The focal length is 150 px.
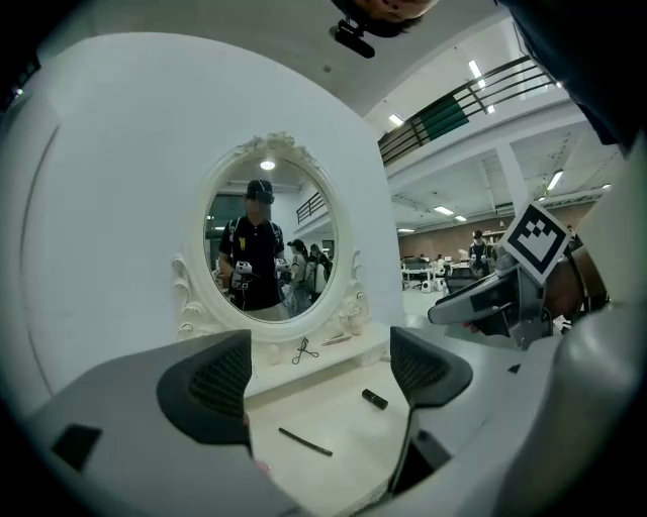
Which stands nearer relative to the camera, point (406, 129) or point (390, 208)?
point (390, 208)

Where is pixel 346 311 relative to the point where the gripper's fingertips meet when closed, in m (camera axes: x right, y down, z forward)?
(0.090, 0.169, 0.486)

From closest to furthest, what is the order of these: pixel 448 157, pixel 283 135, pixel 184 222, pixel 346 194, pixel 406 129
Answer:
pixel 184 222
pixel 283 135
pixel 346 194
pixel 448 157
pixel 406 129

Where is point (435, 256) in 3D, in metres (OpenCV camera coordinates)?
(4.254, 0.005, 4.984)

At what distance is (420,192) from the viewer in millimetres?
2957

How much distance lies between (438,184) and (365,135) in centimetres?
279.6

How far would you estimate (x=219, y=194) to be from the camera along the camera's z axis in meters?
0.418

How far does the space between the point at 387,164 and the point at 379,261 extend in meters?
3.164

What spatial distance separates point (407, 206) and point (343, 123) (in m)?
3.560

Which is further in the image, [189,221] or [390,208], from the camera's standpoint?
[390,208]

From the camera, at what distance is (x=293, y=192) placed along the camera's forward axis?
583mm

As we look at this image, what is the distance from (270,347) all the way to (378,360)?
1.276 feet

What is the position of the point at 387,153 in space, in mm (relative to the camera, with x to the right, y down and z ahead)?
(1456, -2293, 2863)

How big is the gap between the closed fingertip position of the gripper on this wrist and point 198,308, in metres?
0.453

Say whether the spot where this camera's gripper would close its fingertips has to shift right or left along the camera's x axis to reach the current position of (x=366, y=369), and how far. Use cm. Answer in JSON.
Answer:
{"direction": "right", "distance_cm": 14.6}

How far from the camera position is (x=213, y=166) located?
40.2 cm

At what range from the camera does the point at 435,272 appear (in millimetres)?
4572

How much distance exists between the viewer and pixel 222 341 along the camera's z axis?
6.1 centimetres

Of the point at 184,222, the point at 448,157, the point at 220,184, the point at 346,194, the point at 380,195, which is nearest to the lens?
the point at 184,222

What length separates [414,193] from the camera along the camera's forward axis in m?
3.037

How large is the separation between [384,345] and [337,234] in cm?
48.7

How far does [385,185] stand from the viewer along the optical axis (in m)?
0.896

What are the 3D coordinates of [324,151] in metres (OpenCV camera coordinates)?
(0.009, -0.494, 0.635)

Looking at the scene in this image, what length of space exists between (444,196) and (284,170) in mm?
4314

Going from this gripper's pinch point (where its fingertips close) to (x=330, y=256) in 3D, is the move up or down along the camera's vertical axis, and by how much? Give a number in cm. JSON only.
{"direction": "up", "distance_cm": 5.3}

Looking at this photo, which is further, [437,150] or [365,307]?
[437,150]

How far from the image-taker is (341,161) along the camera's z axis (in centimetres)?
69.0
